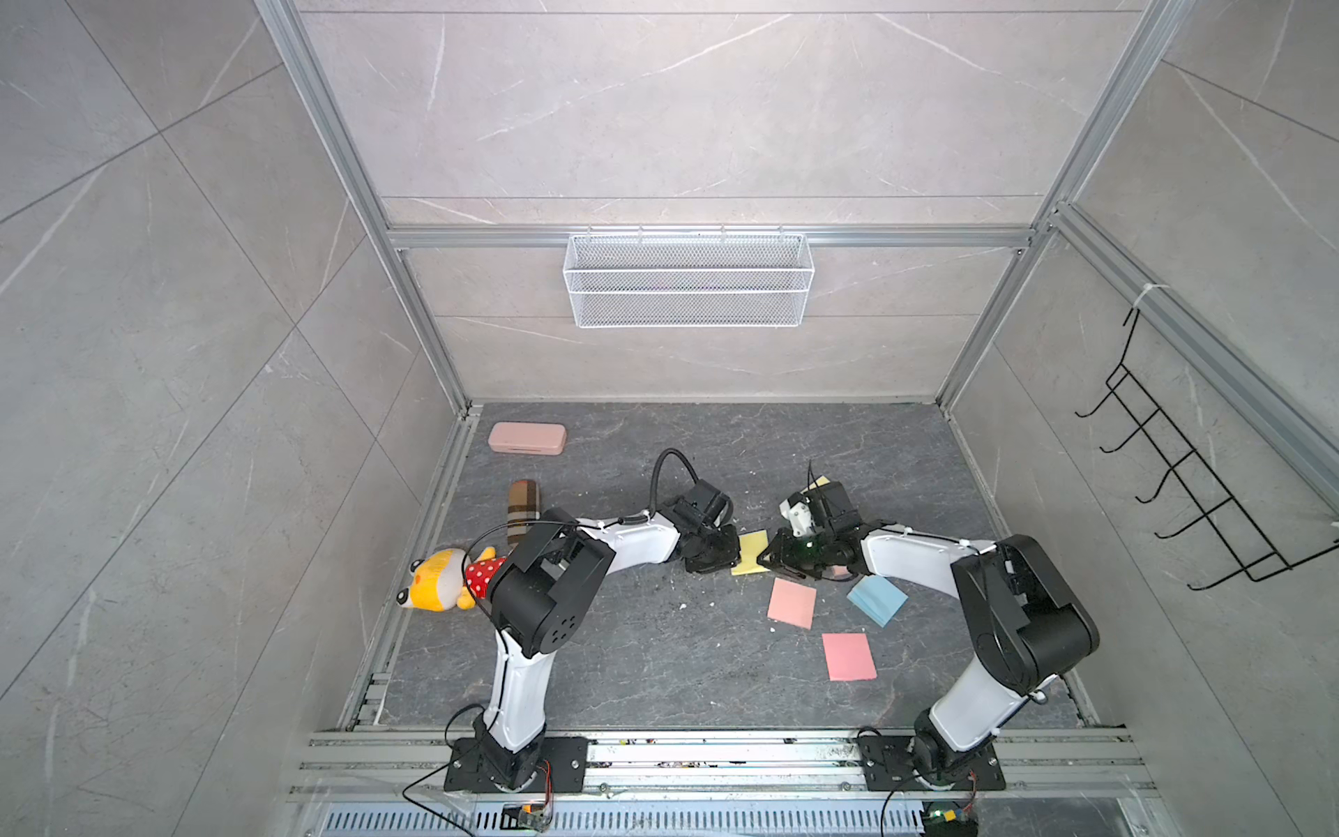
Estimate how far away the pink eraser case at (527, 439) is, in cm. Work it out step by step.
True span: about 17.5 cm
Edge pixels: (488, 439), (566, 439)
Span in the image = 566 - 488 = 78 px
Focal length: about 510 px
Depth = focal length * true span / span in the image = 510 * 17.5 / 78 = 114.4 cm
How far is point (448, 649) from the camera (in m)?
0.865
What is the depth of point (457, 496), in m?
1.064
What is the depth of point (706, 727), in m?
0.799
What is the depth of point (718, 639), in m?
0.872
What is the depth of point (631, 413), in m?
1.218
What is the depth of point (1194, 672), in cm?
68.1
